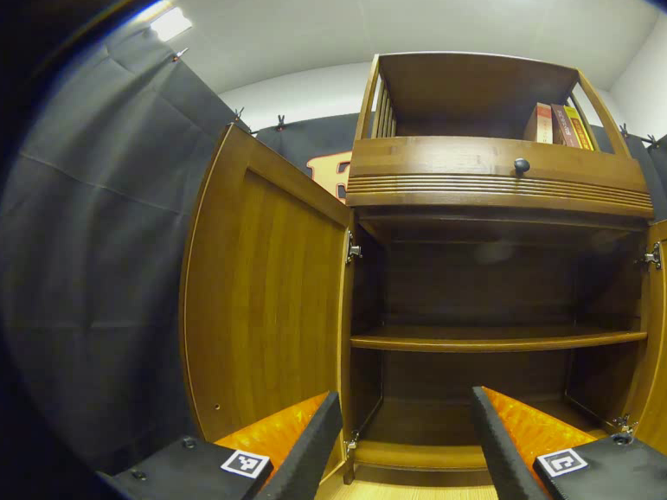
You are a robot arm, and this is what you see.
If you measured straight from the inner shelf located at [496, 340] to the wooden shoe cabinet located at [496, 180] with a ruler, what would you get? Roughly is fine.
Approx. 297 mm.
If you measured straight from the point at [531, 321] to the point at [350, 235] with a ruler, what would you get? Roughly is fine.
Approx. 574 mm.
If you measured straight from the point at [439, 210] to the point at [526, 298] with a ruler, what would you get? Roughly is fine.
Approx. 445 mm.
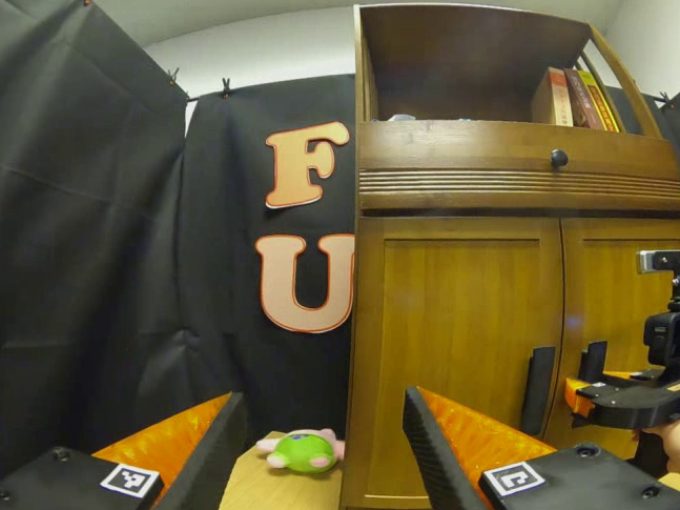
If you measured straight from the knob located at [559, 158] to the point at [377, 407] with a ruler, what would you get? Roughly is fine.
Approx. 460 mm.
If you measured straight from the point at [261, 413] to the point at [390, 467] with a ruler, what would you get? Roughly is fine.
Approx. 771 mm.
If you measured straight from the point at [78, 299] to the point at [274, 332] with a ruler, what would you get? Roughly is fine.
Approx. 608 mm.
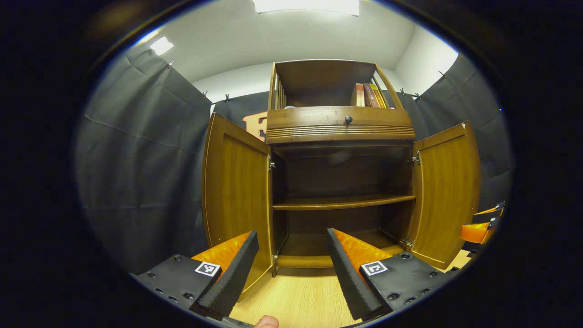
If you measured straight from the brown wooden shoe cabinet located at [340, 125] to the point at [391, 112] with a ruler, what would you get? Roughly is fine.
Approx. 242 mm.
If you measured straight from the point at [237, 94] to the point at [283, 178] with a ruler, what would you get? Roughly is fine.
Approx. 1159 mm.
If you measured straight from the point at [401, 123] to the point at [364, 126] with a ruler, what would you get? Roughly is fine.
Approx. 178 mm.
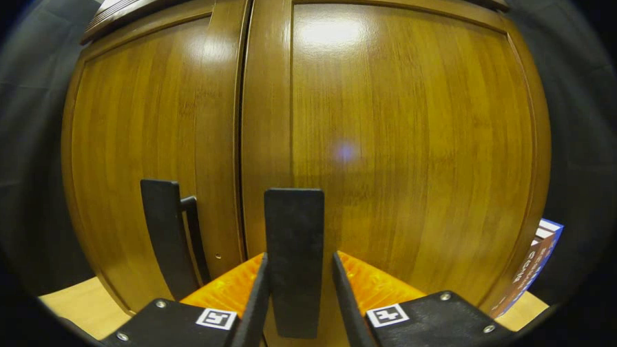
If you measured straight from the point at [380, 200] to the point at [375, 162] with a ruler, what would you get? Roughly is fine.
Approx. 28 mm.
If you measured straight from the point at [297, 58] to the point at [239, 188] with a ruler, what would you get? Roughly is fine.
Approx. 103 mm.
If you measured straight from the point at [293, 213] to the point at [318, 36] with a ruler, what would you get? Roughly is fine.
Approx. 130 mm.
